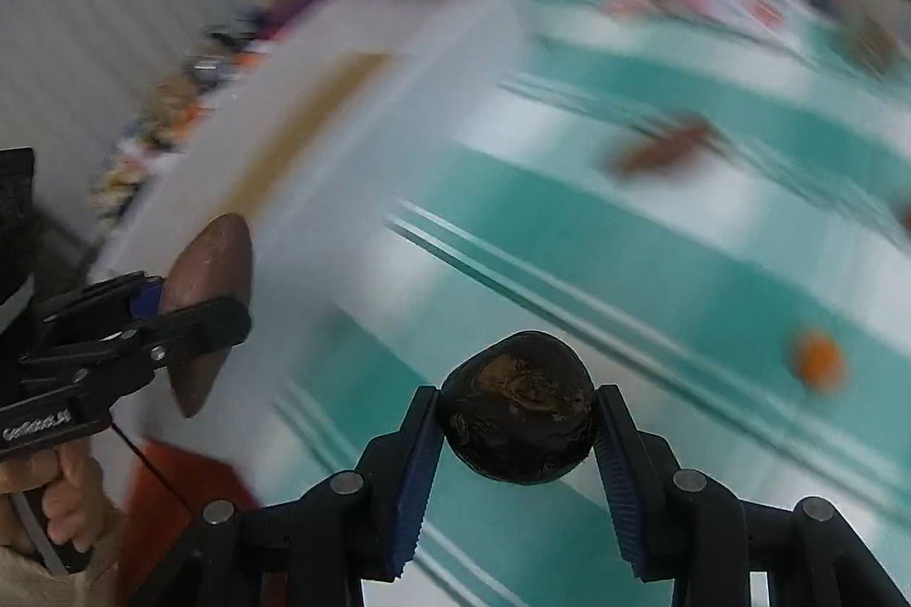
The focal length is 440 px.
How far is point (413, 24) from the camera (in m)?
0.460
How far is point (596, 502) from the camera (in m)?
0.222
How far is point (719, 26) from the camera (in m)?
0.371
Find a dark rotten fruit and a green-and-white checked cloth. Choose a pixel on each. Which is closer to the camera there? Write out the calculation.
Dark rotten fruit: at (514, 411), depth: about 10.6 cm
Green-and-white checked cloth: at (681, 285), depth: about 26.7 cm
Depths: 10.6 < 26.7
Closer to the camera: dark rotten fruit
